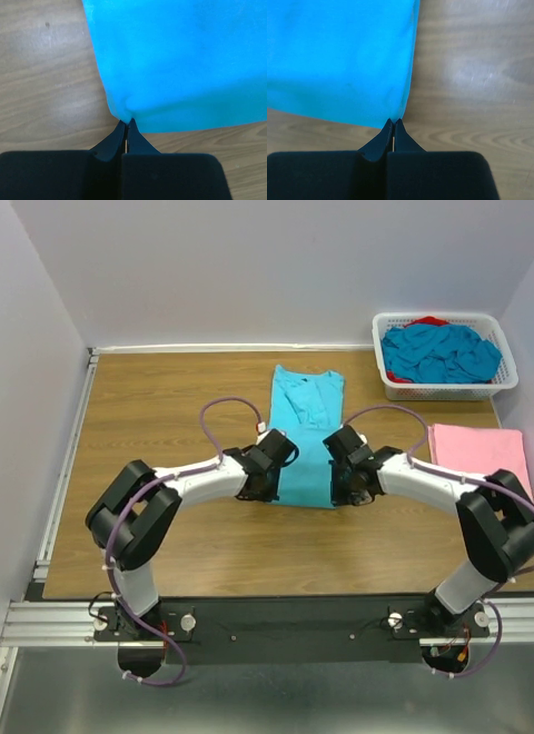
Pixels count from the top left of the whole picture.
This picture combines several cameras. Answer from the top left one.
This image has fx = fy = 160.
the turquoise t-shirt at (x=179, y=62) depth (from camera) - 0.131 metres
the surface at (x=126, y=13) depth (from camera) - 0.116 metres
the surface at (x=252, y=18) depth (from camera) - 0.122 metres
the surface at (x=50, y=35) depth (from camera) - 0.121 metres
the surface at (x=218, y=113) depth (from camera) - 0.152 metres
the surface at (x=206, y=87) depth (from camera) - 0.139 metres
